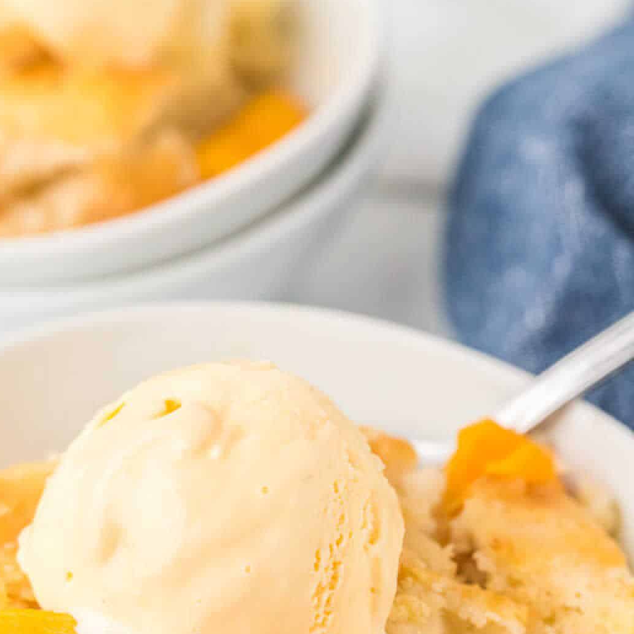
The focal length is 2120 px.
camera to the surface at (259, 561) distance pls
about 33.7 cm

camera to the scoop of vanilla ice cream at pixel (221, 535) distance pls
about 33.6 cm

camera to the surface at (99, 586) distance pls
about 33.9 cm

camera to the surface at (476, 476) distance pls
about 39.2 cm

